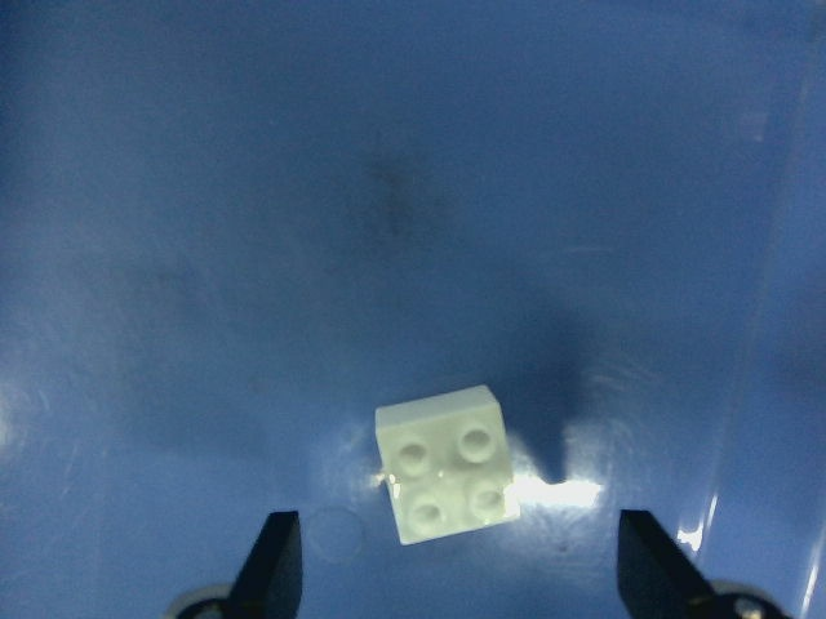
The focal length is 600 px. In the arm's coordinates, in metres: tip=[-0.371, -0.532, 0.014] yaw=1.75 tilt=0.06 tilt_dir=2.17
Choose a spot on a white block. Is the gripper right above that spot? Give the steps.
White block: at (449, 464)
Spot straight below the gripper: (462, 526)
Gap right in the image: about -0.003 m
Gap up in the image: about 0.018 m
Image right, in the arm's axes = (cos(yaw), sin(yaw)) = (cos(1.75), sin(1.75)) = (-0.178, 0.984)
Image up, in the arm's axes = (-sin(yaw), cos(yaw)) = (-0.984, -0.178)
Move = gap right * image right + gap up * image up = -0.003 * (-0.178, 0.984) + 0.018 * (-0.984, -0.178) = (-0.017, -0.006) m
New position = tip + move = (-0.371, -0.532) + (-0.017, -0.006) = (-0.388, -0.538) m
Distance to move = sqrt((-0.017)^2 + (-0.006)^2) = 0.018 m
Lined up (within 0.02 m)? 0.018 < 0.02, so yes
